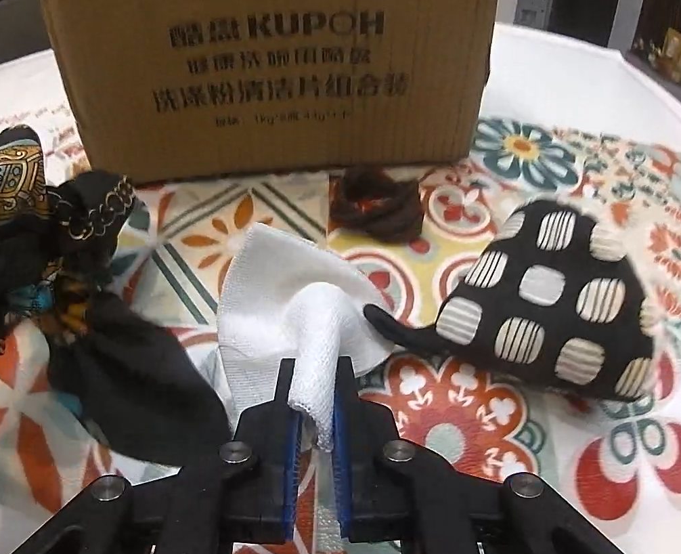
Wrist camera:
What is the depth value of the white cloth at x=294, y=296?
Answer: About 0.135 meters.
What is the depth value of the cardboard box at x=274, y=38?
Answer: About 0.172 meters.
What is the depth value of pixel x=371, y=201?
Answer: About 0.217 meters.
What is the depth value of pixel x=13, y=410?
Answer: About 0.136 meters.
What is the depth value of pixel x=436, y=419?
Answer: About 0.148 meters.
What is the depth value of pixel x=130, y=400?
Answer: About 0.141 meters.
